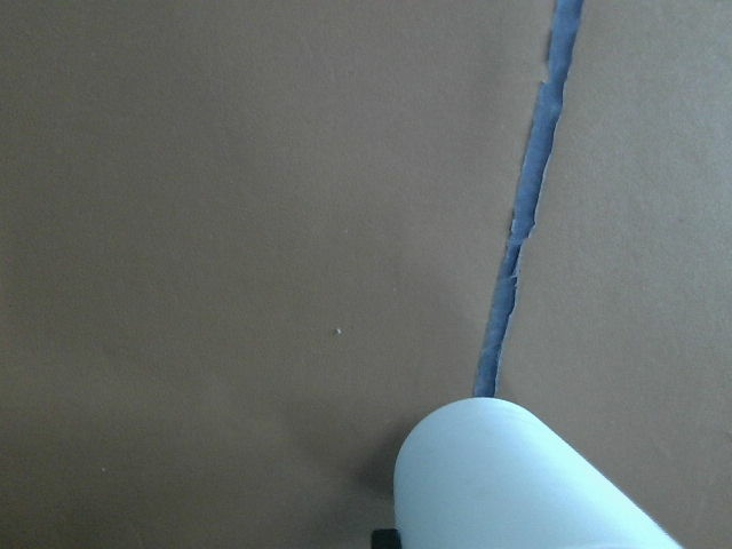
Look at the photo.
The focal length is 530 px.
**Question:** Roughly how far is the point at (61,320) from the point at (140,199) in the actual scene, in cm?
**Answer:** ~4.9 centimeters

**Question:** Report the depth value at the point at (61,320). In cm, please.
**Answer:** ~18.0 centimeters

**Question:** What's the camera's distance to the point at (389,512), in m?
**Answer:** ~0.203 meters

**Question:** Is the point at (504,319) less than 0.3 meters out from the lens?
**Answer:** Yes

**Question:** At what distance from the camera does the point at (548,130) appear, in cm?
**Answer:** ~18.8 centimeters

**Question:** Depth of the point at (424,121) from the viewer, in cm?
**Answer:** ~18.3 centimeters

